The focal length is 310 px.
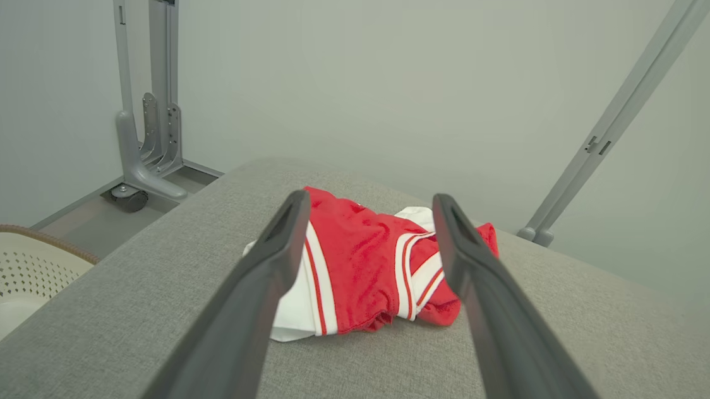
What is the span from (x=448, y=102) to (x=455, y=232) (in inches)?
24.61

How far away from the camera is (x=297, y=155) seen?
78.2cm

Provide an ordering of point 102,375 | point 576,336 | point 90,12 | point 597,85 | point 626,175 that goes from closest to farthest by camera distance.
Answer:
point 102,375, point 576,336, point 90,12, point 597,85, point 626,175

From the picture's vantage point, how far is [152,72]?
72.4cm

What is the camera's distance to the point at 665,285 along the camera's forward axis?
76.3 centimetres

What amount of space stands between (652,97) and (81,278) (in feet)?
3.00

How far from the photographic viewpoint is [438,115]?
0.66 m

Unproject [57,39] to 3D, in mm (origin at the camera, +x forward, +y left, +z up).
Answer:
(476, 488, 262)

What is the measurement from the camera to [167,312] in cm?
24.2

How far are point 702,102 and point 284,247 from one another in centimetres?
86.9

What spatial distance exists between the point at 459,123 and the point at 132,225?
30.97 inches

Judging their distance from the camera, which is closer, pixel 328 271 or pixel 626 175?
pixel 328 271

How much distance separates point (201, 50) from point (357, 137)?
1.350 ft

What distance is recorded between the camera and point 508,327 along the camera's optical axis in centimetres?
6.2

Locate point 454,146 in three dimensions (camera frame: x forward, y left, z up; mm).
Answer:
(690, -226, 121)

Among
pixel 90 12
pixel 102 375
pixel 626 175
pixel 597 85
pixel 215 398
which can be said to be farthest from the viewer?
pixel 626 175

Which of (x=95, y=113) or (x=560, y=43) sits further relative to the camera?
(x=95, y=113)

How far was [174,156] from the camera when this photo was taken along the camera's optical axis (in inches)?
33.33

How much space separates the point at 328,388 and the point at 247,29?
2.279 feet

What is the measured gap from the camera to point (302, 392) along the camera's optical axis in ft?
0.71

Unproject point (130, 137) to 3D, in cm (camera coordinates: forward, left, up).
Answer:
(68.8, 50.8, 14.0)

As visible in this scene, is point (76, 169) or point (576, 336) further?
point (76, 169)

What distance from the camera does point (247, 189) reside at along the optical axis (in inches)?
15.74
